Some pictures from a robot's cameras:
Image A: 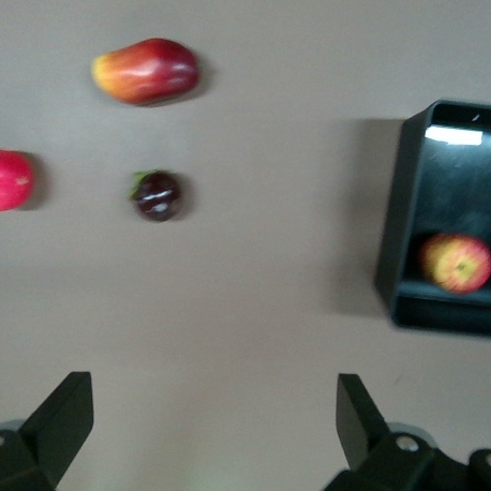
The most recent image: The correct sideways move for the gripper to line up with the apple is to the right.
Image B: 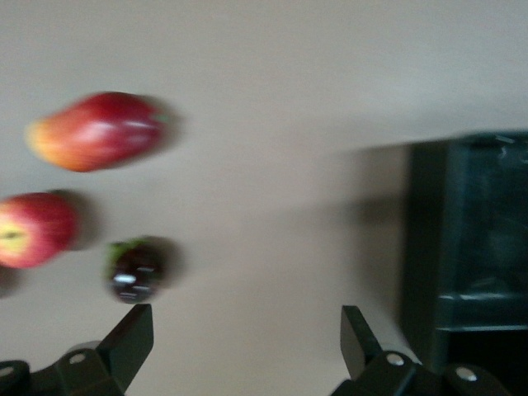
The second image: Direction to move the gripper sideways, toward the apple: left.
